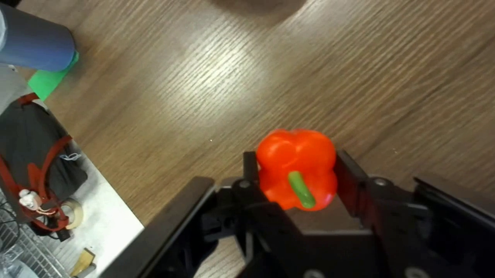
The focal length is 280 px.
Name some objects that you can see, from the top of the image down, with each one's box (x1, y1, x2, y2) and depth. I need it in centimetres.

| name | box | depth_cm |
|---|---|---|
| blue cup | [0, 3, 75, 71] | 20.7 |
| green tape | [28, 51, 79, 101] | 26.0 |
| black bag | [0, 93, 87, 223] | 93.1 |
| green tape | [288, 171, 316, 208] | 14.4 |
| masking tape roll | [61, 198, 84, 229] | 109.3 |

